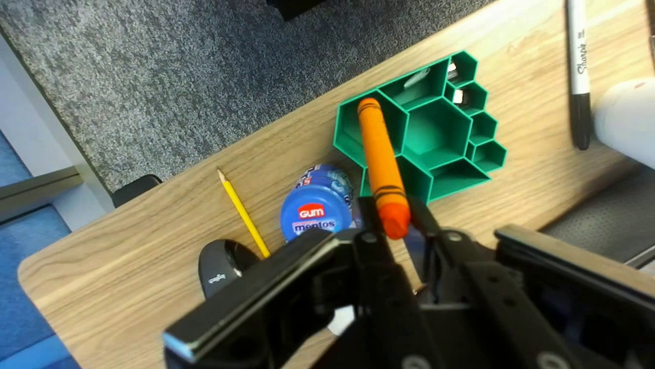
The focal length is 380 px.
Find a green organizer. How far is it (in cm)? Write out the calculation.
Position in the image: (449, 151)
Edges: (396, 78), (439, 198)
Apparent span = sqrt((439 - 396)^2 + (198 - 78)^2) = 127 px
Physical span: about 11.2 cm
Distance from the camera = focal length * physical span / apparent span = 380 * 11.2 / 127 = 33.5 cm
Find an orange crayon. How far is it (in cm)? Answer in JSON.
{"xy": [387, 187], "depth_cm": 16.5}
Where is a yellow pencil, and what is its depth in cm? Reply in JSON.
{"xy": [223, 180], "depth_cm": 39.8}
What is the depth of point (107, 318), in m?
0.474
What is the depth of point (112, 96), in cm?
118.5
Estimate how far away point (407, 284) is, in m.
0.095
